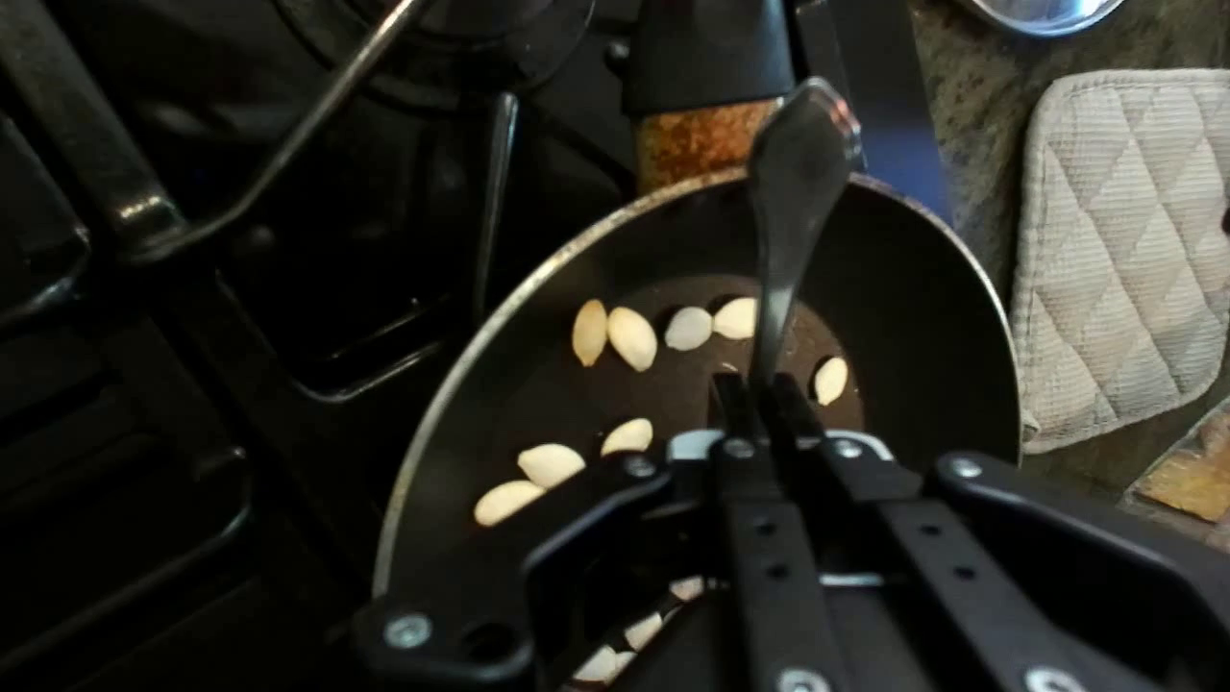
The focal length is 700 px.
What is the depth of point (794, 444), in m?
0.14
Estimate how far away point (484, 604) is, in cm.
8.9
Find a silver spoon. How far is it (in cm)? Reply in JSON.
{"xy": [799, 182], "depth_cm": 13.8}
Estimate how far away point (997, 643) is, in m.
0.07
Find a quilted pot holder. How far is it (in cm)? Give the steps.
Location: (1124, 259)
Edges: (1119, 70), (1119, 428)
Size in the image = 428 - 70 = 358 px
Real size ≈ 20.3 cm
Depth = focal length * real size / size in the image = 700 * 20.3 / 358 = 39.7 cm
